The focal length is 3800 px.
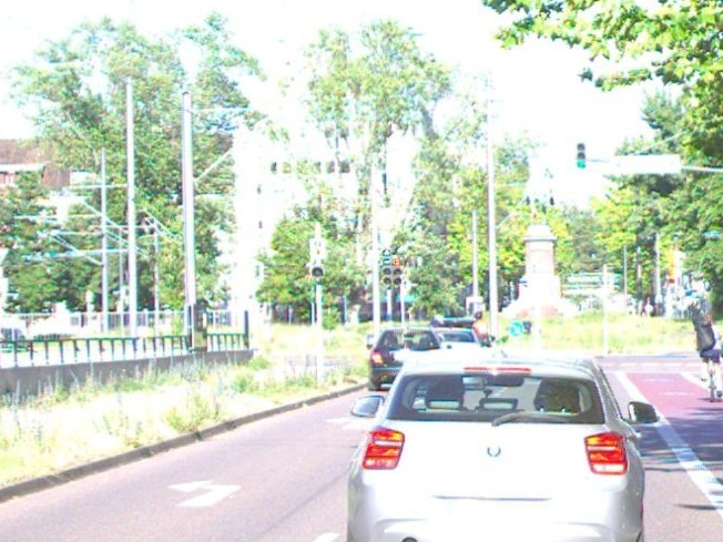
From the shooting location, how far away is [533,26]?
35.1 metres

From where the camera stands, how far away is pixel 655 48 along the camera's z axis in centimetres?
3241

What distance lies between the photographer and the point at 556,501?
70.0 ft

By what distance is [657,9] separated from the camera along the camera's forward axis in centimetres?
3229

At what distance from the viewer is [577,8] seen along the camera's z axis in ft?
115
